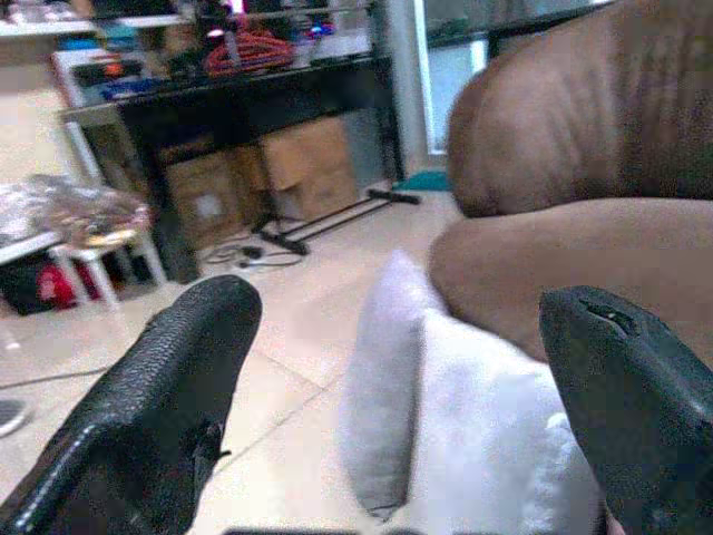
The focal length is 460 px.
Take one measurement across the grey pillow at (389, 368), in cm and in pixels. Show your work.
Physical size ≈ 39.7 cm
Edges: (362, 505), (411, 261)
Size in pixels = √((411 - 362)² + (505 - 261)²) = 249 px
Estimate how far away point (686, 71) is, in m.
0.738
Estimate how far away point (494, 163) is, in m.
0.793
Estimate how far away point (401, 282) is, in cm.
70.0
